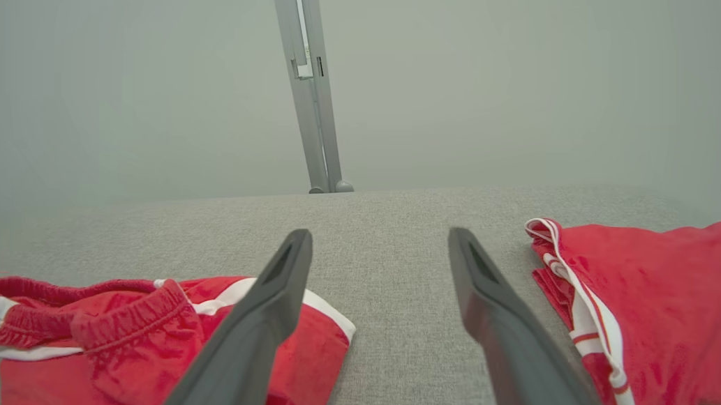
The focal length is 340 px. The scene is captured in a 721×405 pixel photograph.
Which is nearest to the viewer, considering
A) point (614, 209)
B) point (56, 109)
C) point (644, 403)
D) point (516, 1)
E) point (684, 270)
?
point (644, 403)

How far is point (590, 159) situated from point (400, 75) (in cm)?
40.8

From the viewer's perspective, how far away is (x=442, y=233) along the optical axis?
1.086 ft

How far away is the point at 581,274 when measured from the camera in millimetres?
228

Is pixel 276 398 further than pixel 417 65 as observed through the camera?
No

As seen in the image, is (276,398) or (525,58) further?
(525,58)

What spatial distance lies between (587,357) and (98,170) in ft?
3.243

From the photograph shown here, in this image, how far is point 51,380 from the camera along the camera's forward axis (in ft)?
0.633

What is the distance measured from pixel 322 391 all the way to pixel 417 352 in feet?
0.221

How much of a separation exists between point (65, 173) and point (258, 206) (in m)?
0.711

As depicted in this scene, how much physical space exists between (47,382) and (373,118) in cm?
61.0

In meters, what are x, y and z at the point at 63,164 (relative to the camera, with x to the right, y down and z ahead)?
(-0.711, -0.092, 0.821)

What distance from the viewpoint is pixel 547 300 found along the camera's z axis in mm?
245

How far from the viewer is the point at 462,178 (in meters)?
0.728

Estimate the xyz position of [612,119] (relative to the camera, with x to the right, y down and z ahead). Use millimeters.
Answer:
(471, -156, 629)

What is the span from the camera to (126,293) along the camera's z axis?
0.229 meters

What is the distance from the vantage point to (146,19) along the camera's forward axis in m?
0.632

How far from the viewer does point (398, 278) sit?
11.06 inches

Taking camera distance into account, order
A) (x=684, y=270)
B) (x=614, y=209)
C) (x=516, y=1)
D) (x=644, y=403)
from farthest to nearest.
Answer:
(x=516, y=1)
(x=614, y=209)
(x=684, y=270)
(x=644, y=403)

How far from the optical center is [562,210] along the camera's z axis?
0.358 m

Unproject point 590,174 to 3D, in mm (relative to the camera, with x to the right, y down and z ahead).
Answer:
(465, -57, 683)

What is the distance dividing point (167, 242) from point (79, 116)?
23.69 inches

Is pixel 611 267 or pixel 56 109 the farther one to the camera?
pixel 56 109
